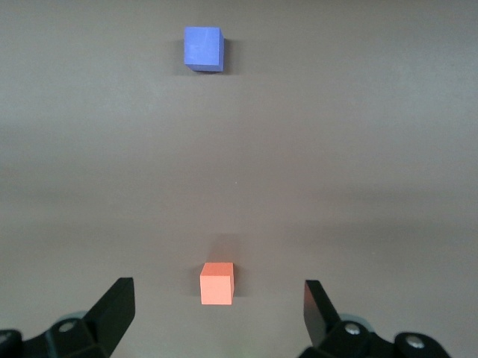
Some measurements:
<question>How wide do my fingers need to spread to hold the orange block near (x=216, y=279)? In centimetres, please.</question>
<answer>About 6.5cm.</answer>
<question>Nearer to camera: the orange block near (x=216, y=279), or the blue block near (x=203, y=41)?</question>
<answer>The blue block.</answer>
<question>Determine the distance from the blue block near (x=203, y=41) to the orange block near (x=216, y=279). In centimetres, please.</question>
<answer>About 43.7cm.</answer>
